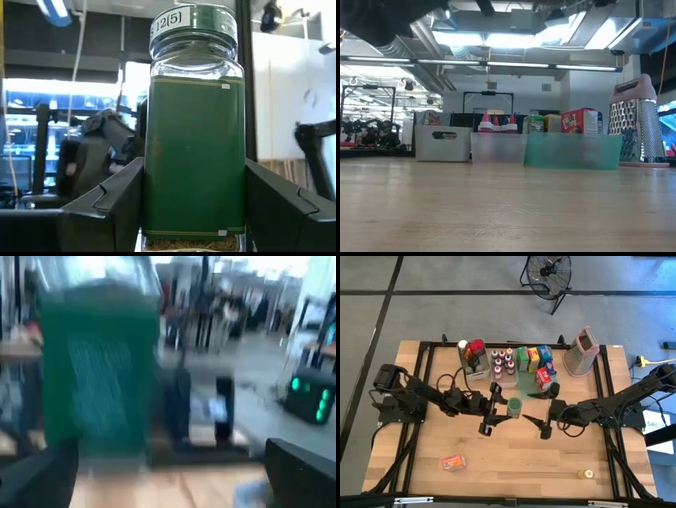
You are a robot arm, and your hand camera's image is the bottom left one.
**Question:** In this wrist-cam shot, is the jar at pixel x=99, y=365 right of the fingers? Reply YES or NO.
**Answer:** NO

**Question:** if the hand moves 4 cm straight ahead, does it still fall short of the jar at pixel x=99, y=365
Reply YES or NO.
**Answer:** NO

